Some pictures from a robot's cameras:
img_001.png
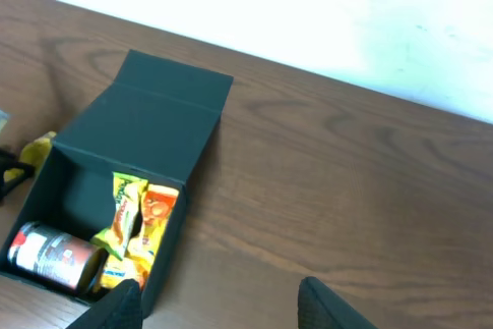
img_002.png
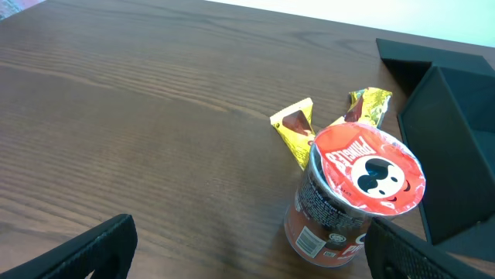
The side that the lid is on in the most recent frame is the right.
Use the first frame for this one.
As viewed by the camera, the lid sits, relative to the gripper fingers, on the left.
